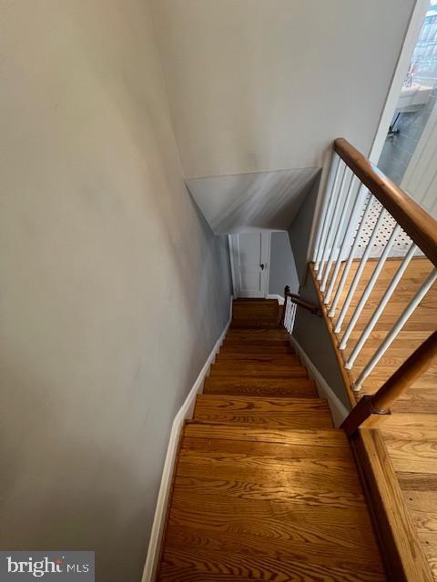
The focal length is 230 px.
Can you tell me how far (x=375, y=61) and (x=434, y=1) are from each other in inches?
63.9

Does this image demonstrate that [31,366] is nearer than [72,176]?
Yes

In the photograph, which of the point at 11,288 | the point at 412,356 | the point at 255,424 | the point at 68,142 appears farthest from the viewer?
the point at 255,424

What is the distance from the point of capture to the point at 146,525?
2.93ft

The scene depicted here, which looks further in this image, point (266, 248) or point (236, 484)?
point (266, 248)

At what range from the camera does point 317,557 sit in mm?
882

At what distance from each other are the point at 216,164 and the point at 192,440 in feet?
5.53

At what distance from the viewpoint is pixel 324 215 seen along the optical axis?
5.39ft

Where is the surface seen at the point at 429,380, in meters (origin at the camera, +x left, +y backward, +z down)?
(-1.04, -1.14, 0.44)

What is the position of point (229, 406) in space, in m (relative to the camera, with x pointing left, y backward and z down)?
(-0.07, -1.49, 0.74)

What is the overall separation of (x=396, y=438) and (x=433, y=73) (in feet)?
9.81

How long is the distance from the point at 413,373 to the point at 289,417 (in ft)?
2.82

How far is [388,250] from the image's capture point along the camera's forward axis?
952 mm

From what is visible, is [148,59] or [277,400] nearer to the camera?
[148,59]

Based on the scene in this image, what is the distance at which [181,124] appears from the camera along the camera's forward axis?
136 centimetres

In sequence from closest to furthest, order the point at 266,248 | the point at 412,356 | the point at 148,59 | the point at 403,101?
1. the point at 412,356
2. the point at 148,59
3. the point at 403,101
4. the point at 266,248

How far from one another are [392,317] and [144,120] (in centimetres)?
171

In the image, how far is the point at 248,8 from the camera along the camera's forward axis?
1006 mm

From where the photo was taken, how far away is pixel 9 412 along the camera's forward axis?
1.30 ft

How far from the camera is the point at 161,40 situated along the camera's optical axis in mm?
1081

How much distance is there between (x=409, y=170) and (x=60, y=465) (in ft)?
10.4

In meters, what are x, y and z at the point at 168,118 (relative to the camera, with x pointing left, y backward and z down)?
(0.28, -1.29, -0.96)

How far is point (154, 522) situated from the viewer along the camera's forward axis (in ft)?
3.10
